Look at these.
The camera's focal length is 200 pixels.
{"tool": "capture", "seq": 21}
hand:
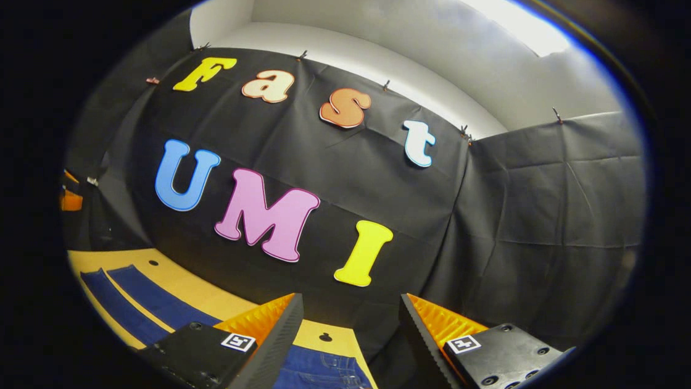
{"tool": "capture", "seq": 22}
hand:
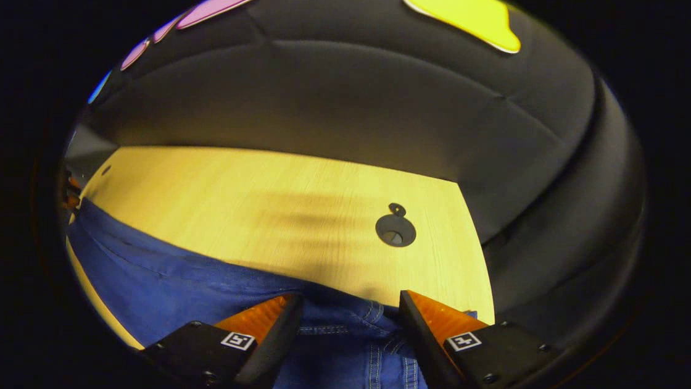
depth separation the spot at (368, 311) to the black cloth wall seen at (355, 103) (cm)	9.1
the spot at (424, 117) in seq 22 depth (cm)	23.4
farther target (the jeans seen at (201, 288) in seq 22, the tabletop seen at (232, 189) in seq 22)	tabletop
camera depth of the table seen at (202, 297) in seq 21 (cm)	49.7
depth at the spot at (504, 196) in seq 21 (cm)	72.1
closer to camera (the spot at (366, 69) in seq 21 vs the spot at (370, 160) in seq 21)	spot at (370, 160) in seq 21
